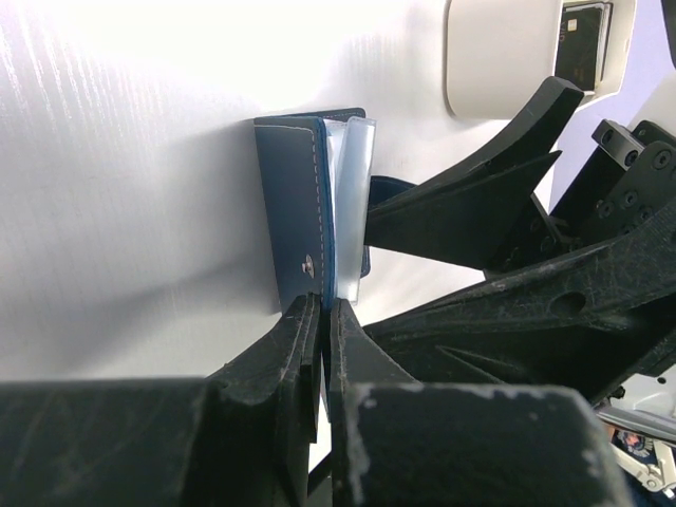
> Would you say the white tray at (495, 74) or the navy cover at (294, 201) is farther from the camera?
the white tray
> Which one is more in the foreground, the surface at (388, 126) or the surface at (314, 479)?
the surface at (314, 479)
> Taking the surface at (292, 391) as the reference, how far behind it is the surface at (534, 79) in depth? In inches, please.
8.1 in
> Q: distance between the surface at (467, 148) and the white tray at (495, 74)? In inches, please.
3.6 in
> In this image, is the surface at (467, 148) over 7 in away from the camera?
yes
